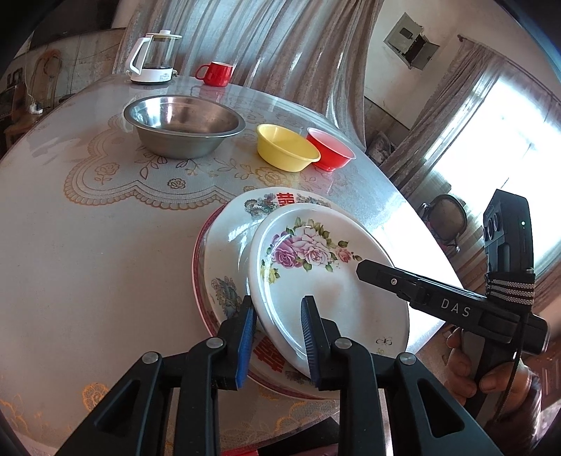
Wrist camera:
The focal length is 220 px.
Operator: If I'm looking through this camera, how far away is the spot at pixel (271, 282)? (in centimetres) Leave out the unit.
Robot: 14.5
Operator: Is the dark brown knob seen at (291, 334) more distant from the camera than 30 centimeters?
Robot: dark brown knob not found
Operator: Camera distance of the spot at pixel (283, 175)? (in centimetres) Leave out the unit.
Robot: 32.6
